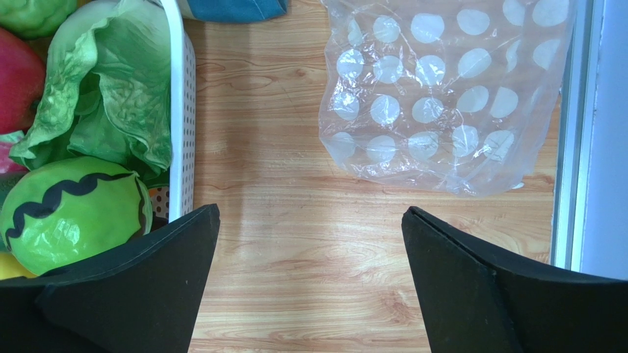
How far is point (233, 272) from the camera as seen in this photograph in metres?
0.36

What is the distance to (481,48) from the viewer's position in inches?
11.38

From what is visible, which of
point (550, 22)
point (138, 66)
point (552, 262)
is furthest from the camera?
point (552, 262)

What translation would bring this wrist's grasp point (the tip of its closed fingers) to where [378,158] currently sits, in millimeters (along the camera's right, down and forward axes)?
(63, -33, 143)

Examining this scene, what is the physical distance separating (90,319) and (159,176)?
22.2cm

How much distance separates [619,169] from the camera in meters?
0.29

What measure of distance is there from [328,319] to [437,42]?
309 millimetres

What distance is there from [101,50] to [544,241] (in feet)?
1.41

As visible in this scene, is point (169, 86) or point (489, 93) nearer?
point (169, 86)

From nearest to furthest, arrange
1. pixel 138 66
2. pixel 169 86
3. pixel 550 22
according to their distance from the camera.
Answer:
pixel 138 66 → pixel 169 86 → pixel 550 22

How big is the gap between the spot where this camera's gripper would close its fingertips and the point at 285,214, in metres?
0.20

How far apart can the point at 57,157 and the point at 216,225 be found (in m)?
0.16

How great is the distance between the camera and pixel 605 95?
0.31 metres

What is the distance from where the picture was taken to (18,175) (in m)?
0.25

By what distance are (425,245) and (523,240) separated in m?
0.28

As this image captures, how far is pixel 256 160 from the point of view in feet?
1.12

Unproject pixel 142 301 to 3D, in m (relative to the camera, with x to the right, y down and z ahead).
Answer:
(-0.045, 0.034, 0.085)

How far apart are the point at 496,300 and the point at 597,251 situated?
336 millimetres

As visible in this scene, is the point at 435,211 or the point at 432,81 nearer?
the point at 432,81

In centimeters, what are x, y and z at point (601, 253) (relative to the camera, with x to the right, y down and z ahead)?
(28.2, 7.6, 30.3)

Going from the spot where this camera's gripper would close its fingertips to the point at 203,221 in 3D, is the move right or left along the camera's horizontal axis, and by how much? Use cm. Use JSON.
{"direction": "left", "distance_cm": 4.4}

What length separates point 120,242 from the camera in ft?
0.66

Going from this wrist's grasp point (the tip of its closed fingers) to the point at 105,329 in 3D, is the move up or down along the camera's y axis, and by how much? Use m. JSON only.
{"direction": "down", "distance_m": 0.017}

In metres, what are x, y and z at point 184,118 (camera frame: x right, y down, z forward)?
(-0.109, -0.050, 0.276)

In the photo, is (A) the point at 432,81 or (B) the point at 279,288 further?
(B) the point at 279,288

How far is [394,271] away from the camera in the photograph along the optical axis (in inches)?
13.56

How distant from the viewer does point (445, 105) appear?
292mm
